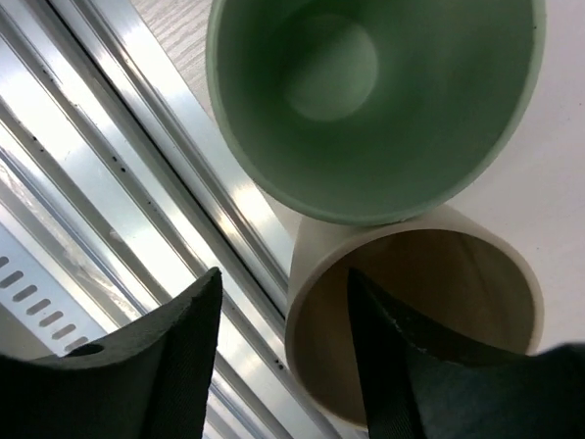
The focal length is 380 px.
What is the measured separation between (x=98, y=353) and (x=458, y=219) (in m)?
0.094

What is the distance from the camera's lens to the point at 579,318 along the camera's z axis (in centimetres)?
23.8

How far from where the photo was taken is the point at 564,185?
0.680ft

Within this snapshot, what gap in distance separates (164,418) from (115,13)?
178 mm

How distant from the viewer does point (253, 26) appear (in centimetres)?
12.1

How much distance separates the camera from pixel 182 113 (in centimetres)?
19.2

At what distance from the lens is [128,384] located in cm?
6.3

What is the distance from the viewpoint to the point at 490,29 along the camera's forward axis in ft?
0.316

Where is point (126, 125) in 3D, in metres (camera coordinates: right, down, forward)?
(-0.085, -0.048, 0.194)

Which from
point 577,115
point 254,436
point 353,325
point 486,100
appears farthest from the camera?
point 254,436

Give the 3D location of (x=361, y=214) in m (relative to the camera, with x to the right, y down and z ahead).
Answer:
(0.018, -0.001, 0.100)

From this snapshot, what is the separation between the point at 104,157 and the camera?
19.9cm

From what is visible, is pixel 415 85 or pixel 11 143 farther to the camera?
pixel 11 143

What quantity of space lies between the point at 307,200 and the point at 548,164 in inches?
6.66

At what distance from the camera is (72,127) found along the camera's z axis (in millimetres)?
193

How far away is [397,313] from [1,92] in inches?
8.31

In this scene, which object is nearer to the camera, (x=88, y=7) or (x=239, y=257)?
(x=88, y=7)

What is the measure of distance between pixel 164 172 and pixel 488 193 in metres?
0.175

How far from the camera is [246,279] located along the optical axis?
0.750 feet

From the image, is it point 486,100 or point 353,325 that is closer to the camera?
point 486,100

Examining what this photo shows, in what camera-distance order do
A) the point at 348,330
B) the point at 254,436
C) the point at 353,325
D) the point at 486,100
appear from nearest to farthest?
the point at 486,100 → the point at 353,325 → the point at 348,330 → the point at 254,436

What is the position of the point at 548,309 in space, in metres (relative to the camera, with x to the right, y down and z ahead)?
(0.158, 0.055, 0.235)

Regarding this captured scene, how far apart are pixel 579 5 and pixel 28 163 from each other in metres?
0.280
